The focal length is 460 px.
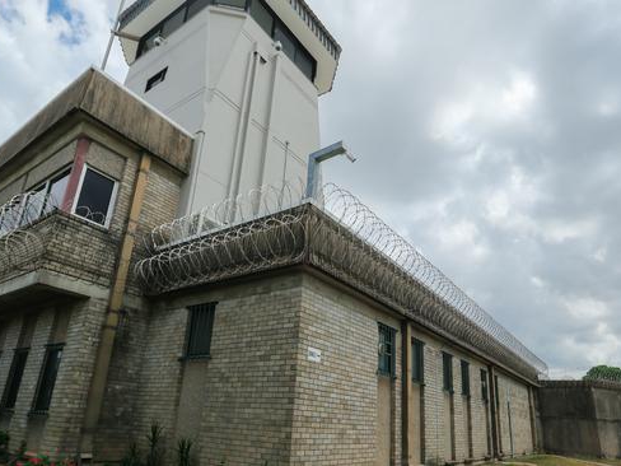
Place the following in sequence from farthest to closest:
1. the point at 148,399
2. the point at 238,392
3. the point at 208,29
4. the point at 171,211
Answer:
the point at 208,29
the point at 171,211
the point at 148,399
the point at 238,392

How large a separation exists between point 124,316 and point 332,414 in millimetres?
4751

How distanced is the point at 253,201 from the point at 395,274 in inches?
206

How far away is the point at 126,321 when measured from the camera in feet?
31.4

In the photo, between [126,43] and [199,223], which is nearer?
[199,223]

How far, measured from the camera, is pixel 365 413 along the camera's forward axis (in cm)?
858

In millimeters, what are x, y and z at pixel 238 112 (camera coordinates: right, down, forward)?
(-2134, -3577, 13797)

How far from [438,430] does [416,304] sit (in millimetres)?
3413

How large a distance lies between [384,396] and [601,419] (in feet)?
50.7

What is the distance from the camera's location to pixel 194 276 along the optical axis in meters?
9.27

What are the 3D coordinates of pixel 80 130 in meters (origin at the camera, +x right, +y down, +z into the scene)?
(-4.85, -2.16, 9.86)

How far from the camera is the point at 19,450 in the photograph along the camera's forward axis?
28.0ft

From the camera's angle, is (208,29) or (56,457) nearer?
(56,457)

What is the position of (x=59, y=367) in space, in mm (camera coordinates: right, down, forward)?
(-4724, 2527, 8776)

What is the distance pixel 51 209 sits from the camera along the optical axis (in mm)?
9970

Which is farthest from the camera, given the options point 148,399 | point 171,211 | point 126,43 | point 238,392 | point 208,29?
point 126,43

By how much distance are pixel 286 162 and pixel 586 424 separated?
17.1 meters

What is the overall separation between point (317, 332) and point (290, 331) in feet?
1.76

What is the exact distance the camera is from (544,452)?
2039 cm

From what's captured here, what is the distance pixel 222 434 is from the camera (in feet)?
24.9

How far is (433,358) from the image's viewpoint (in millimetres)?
12134

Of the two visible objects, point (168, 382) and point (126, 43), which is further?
point (126, 43)

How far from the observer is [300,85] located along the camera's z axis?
56.0 ft
